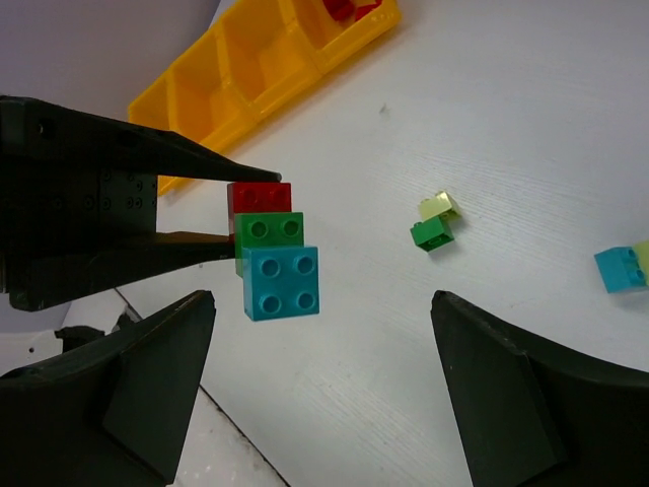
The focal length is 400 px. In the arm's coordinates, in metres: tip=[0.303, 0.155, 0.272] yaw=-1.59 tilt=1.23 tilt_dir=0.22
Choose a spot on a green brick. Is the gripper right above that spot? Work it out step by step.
Green brick: at (256, 228)
Where the gripper would land: (488, 338)
Offset right in the picture ≈ -0.043 m
Offset up in the picture ≈ 0.038 m
Picture right, in the arm's axes = (cos(yaw), sin(yaw)) = (cos(-1.59), sin(-1.59)) = (-0.019, -1.000)
Picture up, in the arm's axes = (-sin(yaw), cos(yaw)) = (1.000, -0.019)
Move = offset right × picture right + offset up × picture up = -0.043 × (-0.019, -1.000) + 0.038 × (1.000, -0.019) = (0.039, 0.042) m
Target = tip + move = (0.303, 0.155) + (0.039, 0.042) = (0.342, 0.197) m
Length of the move = √(0.039² + 0.042²) = 0.057 m
Lined up (within 0.02 m)? 0.057 ≥ 0.02, so no
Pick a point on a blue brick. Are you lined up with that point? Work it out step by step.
Blue brick: at (280, 274)
Where the gripper would land: (488, 338)
Offset right in the picture ≈ -0.026 m
Offset up in the picture ≈ 0.013 m
Picture right, in the arm's axes = (cos(yaw), sin(yaw)) = (cos(-1.59), sin(-1.59)) = (-0.019, -1.000)
Picture up, in the arm's axes = (-sin(yaw), cos(yaw)) = (1.000, -0.019)
Move = offset right × picture right + offset up × picture up = -0.026 × (-0.019, -1.000) + 0.013 × (1.000, -0.019) = (0.013, 0.026) m
Target = tip + move = (0.303, 0.155) + (0.013, 0.026) = (0.316, 0.181) m
Length of the move = √(0.013² + 0.026²) = 0.029 m
Lined up (within 0.02 m)? 0.029 ≥ 0.02, so no
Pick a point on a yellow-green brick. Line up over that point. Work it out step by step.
Yellow-green brick: at (442, 207)
Where the gripper would land: (488, 338)
Offset right in the picture ≈ -0.021 m
Offset up in the picture ≈ 0.123 m
Picture right, in the arm's axes = (cos(yaw), sin(yaw)) = (cos(-1.59), sin(-1.59)) = (-0.019, -1.000)
Picture up, in the arm's axes = (-sin(yaw), cos(yaw)) = (1.000, -0.019)
Move = offset right × picture right + offset up × picture up = -0.021 × (-0.019, -1.000) + 0.123 × (1.000, -0.019) = (0.123, 0.019) m
Target = tip + move = (0.303, 0.155) + (0.123, 0.019) = (0.426, 0.174) m
Length of the move = √(0.123² + 0.019²) = 0.124 m
Lined up already (within 0.02 m)? 0.124 ≥ 0.02, so no
